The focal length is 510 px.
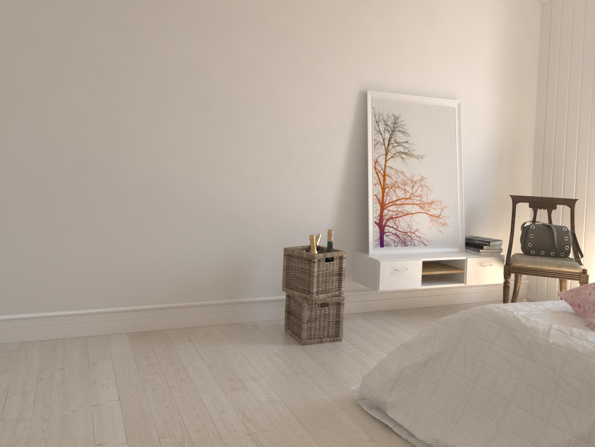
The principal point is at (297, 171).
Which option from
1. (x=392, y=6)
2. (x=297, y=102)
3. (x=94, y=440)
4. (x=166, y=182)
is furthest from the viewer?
(x=392, y=6)

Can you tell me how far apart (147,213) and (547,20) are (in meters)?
3.57

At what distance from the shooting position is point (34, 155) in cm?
286

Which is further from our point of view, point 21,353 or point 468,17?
point 468,17

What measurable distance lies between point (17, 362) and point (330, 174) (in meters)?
2.15

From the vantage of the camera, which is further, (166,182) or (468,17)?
(468,17)

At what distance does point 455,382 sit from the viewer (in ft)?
6.61

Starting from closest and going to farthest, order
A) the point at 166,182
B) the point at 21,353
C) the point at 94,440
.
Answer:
the point at 94,440 → the point at 21,353 → the point at 166,182

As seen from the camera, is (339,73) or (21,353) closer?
(21,353)

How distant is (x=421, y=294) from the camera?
395 cm

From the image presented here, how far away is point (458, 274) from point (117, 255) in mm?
2377

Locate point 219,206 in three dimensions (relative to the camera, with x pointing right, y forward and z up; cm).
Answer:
(-50, 329, -23)

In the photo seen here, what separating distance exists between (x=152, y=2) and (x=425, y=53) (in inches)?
79.5

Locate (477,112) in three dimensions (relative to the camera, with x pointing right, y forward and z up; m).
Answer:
(1.45, 4.12, 0.47)

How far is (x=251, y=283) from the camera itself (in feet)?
11.1

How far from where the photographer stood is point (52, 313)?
290 centimetres

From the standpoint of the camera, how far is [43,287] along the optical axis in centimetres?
290

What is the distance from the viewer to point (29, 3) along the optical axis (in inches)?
111

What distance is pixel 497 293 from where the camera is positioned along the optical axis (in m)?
4.25

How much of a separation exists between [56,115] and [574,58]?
3.79 meters

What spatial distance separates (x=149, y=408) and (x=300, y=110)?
6.70 feet

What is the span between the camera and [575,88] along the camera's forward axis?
404 cm

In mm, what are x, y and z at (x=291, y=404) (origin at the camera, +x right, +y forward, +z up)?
(-24, 2263, -1024)
